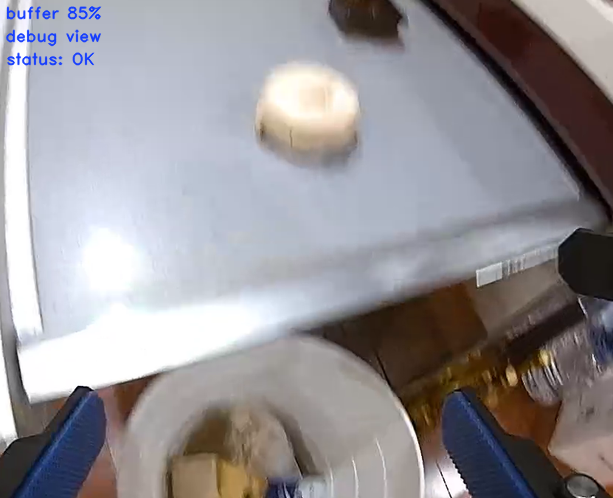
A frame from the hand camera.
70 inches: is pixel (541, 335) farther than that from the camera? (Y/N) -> N
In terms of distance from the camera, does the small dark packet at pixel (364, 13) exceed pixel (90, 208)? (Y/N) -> Y
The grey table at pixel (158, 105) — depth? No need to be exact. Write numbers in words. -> nine inches
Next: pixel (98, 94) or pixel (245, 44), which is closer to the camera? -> pixel (98, 94)
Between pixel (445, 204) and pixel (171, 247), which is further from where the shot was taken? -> pixel (445, 204)
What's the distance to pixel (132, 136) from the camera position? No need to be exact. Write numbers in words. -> nine inches
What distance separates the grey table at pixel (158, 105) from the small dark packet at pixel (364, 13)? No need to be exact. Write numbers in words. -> seven inches
